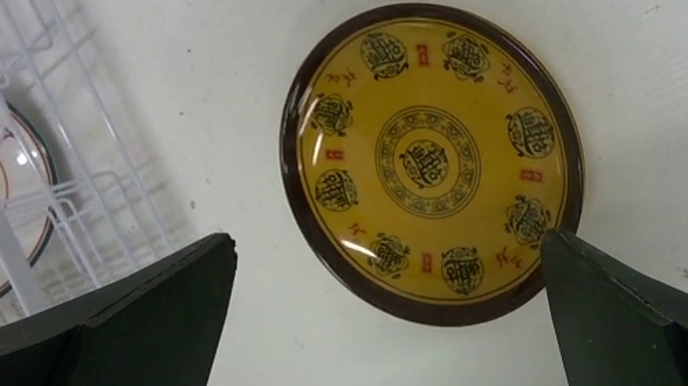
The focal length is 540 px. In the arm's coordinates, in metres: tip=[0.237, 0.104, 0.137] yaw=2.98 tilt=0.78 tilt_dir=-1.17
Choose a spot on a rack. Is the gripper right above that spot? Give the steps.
Rack: pixel (39, 125)
Spot straight below the gripper: (505, 165)
Offset right in the image: about -0.356 m
Offset up in the image: about -0.002 m
Image right, in the arm's axes = (cos(yaw), sin(yaw)) = (cos(2.98), sin(2.98)) = (-0.987, 0.161)
Image up, in the arm's axes = (-sin(yaw), cos(yaw)) = (-0.161, -0.987)
Move = offset right * image right + offset up * image up = -0.356 * (-0.987, 0.161) + (-0.002) * (-0.161, -0.987) = (0.352, -0.055) m
New position = tip + move = (0.237, 0.104) + (0.352, -0.055) = (0.589, 0.049) m
Distance to move = sqrt(0.352^2 + (-0.055)^2) = 0.356 m
Lined up (within 0.02 m)? 0.356 >= 0.02, so no
